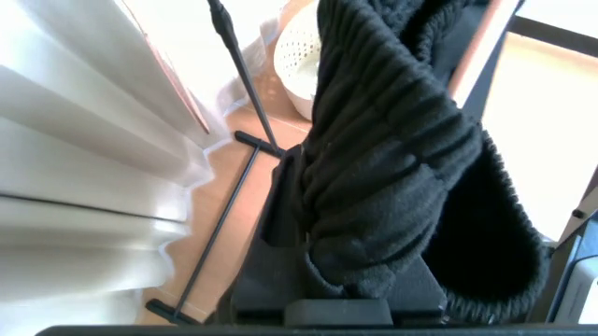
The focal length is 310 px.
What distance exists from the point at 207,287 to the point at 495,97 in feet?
4.80

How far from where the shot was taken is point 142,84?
883 millimetres

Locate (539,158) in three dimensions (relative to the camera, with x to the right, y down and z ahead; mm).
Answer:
(987, -50, 1208)

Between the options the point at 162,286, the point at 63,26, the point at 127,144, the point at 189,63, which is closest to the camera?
the point at 63,26

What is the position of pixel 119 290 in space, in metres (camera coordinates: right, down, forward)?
(-0.585, 0.403, 1.016)

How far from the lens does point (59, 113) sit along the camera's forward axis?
2.135ft

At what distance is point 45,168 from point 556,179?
1655mm

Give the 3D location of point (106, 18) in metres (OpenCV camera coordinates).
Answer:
(-0.406, -0.330, 0.653)

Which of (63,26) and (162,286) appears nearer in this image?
(63,26)

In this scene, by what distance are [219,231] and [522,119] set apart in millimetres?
1370

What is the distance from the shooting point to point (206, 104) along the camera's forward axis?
1174mm

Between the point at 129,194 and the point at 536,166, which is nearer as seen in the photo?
the point at 129,194

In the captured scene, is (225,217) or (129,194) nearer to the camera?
(129,194)

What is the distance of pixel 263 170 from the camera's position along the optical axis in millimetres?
1371

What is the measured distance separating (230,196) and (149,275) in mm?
435

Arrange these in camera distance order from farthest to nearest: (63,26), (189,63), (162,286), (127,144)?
(162,286) → (189,63) → (127,144) → (63,26)

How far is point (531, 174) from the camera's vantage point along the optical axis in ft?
3.93

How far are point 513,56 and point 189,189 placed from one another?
62.02 inches

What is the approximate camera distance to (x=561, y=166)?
118.5cm

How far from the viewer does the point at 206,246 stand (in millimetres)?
1305

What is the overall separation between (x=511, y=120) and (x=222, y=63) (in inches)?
47.77

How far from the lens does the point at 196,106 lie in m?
1.11

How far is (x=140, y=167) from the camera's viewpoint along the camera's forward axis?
1.01 metres
